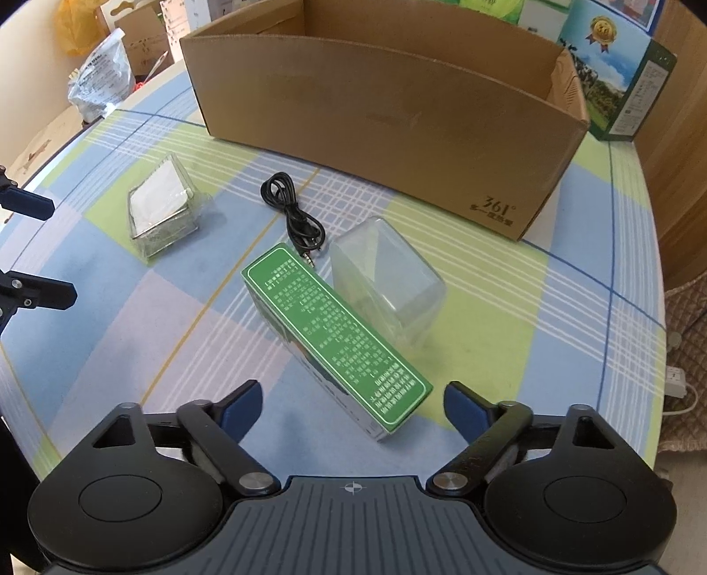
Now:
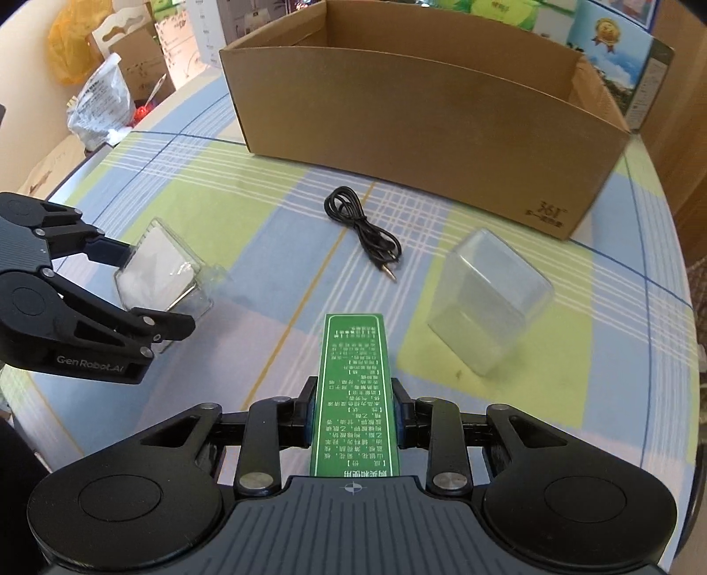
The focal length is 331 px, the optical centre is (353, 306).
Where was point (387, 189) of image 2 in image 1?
[330, 177]
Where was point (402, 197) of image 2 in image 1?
[344, 185]
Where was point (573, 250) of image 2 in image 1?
[525, 251]
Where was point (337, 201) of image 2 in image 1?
[273, 186]
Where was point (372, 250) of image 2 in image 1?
[296, 237]
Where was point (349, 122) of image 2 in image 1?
[291, 109]
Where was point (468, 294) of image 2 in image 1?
[353, 285]
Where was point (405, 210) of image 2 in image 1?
[343, 198]
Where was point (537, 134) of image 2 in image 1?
[477, 121]
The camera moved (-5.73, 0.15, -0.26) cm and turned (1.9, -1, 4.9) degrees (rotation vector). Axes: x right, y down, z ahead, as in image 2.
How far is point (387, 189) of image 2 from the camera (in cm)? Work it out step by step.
In image 1: (330, 177)
Lens distortion: too large to triangulate
Estimated depth ≈ 29.2 cm
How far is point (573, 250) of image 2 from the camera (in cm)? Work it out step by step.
In image 1: (525, 251)
Lens distortion: too large to triangulate
Estimated depth ≈ 25.6 cm
